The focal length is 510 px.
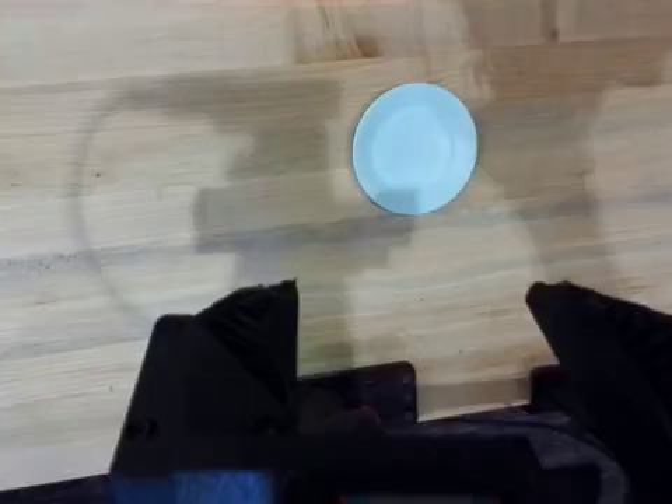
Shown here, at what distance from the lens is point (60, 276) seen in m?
0.43

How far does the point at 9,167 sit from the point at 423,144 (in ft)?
1.17

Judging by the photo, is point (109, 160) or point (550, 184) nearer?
point (109, 160)

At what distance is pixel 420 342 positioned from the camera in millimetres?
517

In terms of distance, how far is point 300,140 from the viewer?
0.45 meters

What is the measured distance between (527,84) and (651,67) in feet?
0.40

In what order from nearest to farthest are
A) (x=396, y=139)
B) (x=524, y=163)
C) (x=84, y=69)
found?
(x=84, y=69), (x=396, y=139), (x=524, y=163)

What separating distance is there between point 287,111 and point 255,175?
0.203 ft

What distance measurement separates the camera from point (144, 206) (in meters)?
0.43

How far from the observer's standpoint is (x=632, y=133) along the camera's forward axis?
51.0 centimetres

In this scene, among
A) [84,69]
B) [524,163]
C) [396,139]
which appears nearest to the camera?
[84,69]

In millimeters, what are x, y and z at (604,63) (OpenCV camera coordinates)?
(244, -172, 488)

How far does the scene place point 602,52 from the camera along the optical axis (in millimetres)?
486

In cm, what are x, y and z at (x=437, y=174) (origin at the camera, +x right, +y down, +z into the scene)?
(9.2, -7.1, 47.4)

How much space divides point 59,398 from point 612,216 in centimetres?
56.1

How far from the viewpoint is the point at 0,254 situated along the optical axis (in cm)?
41.8

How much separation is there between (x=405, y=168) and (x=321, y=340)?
0.595 ft

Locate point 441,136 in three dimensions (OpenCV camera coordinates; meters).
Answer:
(0.094, -0.104, 0.467)

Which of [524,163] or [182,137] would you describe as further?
[524,163]

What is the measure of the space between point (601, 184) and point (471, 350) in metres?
0.20

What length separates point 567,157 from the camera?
50.3 centimetres

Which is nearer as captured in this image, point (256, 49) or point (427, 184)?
point (256, 49)

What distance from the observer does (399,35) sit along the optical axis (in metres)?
0.45
